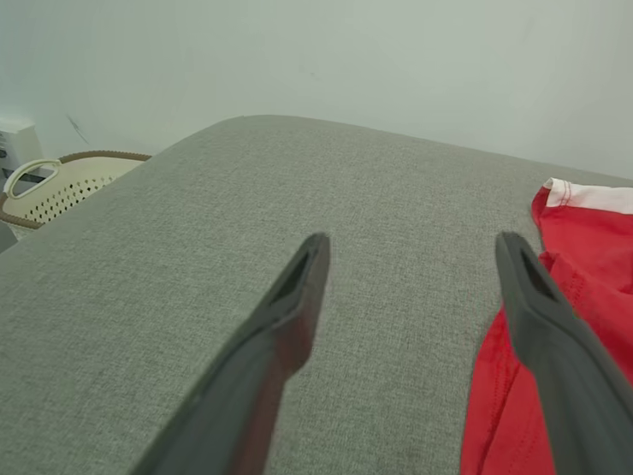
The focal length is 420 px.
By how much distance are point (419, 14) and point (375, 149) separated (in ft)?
0.831

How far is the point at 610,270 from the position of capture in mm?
234

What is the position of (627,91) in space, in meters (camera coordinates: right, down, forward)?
(0.421, -0.199, 0.485)

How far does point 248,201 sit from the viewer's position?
33.8cm

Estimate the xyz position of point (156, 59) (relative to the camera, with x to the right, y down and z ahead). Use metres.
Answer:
(-0.249, -0.282, 0.698)

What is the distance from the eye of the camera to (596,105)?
1.667ft

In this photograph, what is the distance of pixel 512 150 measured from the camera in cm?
58.0

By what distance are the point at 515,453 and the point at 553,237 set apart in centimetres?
16.1

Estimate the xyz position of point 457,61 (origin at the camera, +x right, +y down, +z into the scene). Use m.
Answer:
(0.193, -0.247, 0.544)

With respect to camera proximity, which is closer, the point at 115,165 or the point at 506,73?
the point at 506,73

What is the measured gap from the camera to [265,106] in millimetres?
680

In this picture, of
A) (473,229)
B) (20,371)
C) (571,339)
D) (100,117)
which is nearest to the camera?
(571,339)

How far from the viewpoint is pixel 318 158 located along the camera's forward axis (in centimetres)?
39.8

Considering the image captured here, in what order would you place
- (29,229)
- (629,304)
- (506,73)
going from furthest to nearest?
(29,229), (506,73), (629,304)

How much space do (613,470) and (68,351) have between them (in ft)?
0.830

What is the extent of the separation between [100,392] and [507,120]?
0.559 meters

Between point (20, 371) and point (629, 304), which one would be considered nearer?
point (629, 304)

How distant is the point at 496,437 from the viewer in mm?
185

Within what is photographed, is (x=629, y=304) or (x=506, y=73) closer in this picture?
(x=629, y=304)

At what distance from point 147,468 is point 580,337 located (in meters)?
0.068

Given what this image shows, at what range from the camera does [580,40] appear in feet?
1.560

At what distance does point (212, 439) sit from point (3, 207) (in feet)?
2.558

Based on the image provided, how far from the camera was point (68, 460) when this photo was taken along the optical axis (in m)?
0.204
